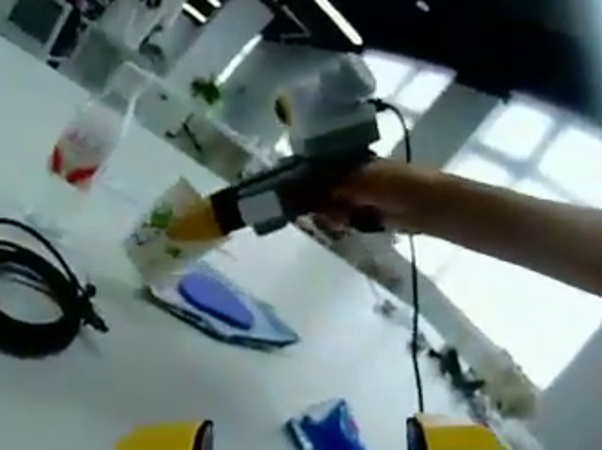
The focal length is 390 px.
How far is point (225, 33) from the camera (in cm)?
498.6
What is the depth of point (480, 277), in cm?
248.0
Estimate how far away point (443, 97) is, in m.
3.296
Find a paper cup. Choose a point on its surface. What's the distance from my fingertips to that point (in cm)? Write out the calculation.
Where the fingertips would meet: at (292, 407), depth ≈ 12.4 cm
Paper cup: at (156, 255), depth ≈ 30.9 cm
Forward = object depth - fingertip depth = 30.9 - 12.4 = 18.5 cm
Right of the fingertips ≈ -11.7 cm
Down from the fingertips ≈ -5.3 cm
Total distance = sqrt(forward^2 + right^2 + down^2) = sqrt(18.5^2 + (-11.7)^2 + (-5.3)^2) = 22.5 cm
